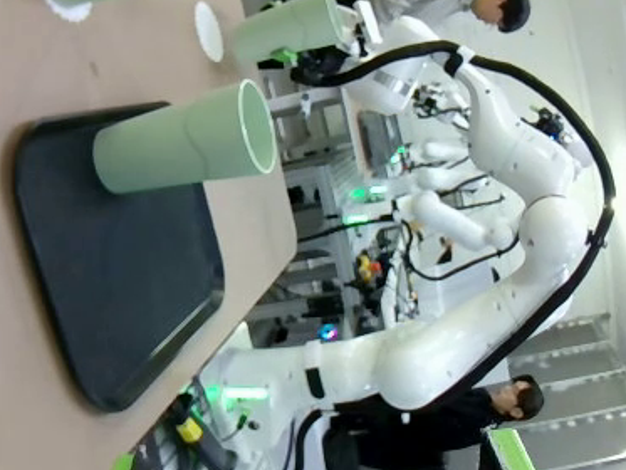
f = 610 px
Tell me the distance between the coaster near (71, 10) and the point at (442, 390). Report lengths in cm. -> 76.5 centimeters
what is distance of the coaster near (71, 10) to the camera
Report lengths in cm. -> 54.9 centimeters
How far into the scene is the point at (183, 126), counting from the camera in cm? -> 51.7 centimeters
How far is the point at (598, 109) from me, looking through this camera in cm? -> 451.4 centimeters
